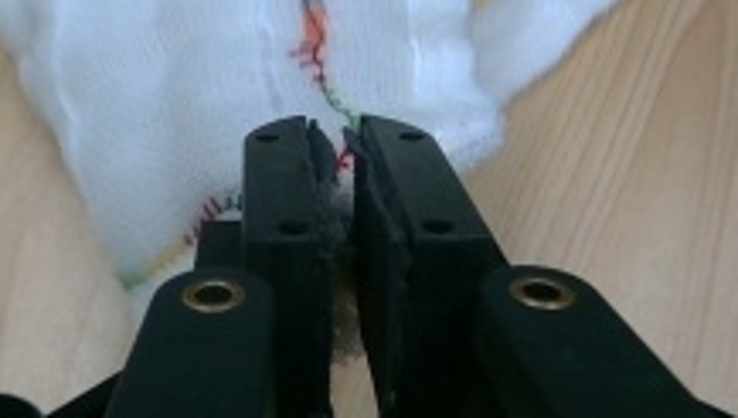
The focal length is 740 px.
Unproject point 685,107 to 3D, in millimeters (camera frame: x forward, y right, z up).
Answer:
(190, 77, 25)

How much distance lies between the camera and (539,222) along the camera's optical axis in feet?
0.57

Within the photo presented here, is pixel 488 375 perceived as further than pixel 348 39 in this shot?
No

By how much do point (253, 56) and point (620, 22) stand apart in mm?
115

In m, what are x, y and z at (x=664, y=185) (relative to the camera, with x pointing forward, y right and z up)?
(0.179, 0.067, 0.006)

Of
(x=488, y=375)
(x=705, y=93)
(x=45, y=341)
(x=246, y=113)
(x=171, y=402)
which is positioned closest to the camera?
(x=171, y=402)

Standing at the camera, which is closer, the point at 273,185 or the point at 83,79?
the point at 273,185

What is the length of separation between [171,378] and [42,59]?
0.12 m

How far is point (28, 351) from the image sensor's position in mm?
152

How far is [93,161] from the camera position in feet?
0.46

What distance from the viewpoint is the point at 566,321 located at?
74 millimetres

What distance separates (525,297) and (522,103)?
0.388 ft

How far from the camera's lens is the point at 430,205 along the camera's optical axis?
88 millimetres

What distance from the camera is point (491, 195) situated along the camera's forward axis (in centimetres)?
17.6

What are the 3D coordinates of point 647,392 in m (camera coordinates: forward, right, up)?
(0.065, 0.023, -0.015)

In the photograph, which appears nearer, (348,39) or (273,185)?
(273,185)

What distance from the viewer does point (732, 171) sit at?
0.18 metres

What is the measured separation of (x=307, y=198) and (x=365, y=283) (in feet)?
0.05

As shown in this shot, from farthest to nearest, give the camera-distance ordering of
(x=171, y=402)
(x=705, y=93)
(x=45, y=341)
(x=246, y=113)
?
(x=705, y=93)
(x=45, y=341)
(x=246, y=113)
(x=171, y=402)

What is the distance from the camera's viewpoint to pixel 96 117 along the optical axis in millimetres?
140

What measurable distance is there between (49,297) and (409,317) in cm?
10.7

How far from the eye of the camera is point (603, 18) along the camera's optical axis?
204 millimetres

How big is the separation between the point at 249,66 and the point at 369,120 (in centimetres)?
3.2
